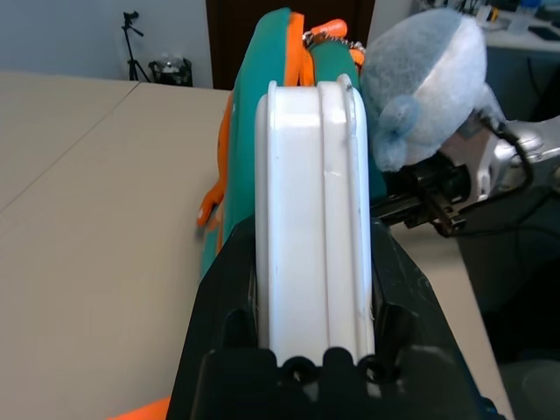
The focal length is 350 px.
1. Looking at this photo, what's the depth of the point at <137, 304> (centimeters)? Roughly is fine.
35 centimeters
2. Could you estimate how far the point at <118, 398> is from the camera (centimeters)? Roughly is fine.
28 centimeters
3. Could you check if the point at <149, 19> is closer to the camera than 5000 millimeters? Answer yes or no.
yes
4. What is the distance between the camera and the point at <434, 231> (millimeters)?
462 millimeters
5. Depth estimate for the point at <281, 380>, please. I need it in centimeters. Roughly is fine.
6 centimeters
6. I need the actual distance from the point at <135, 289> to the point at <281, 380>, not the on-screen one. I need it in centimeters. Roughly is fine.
34 centimeters
